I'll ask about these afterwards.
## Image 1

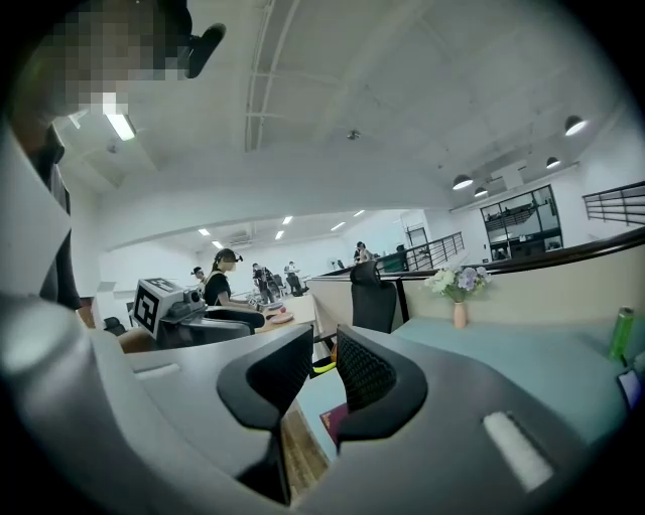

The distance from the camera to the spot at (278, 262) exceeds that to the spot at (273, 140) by 10.3 feet.
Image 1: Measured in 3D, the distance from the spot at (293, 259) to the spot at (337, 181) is 11.3 feet.
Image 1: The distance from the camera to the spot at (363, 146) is 9.1 feet.
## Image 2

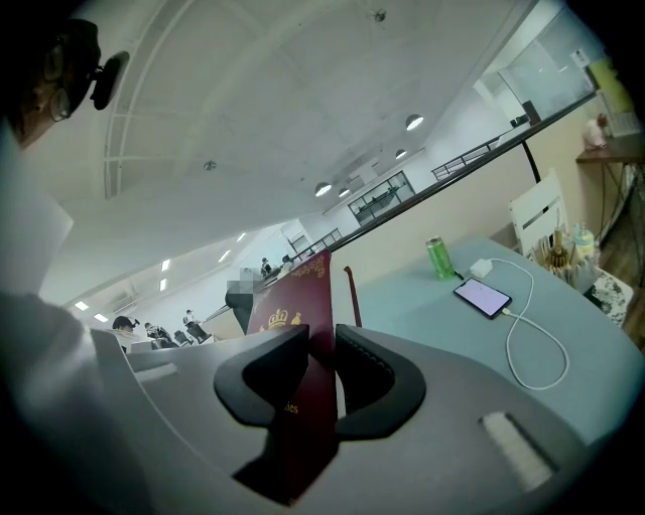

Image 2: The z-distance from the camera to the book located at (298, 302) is 0.4 feet.
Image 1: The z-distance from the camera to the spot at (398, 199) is 11.5 feet.
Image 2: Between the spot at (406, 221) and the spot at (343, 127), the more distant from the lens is the spot at (343, 127).
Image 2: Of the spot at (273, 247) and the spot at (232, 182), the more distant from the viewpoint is the spot at (273, 247).
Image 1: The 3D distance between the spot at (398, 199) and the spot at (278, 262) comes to 14.2 feet.
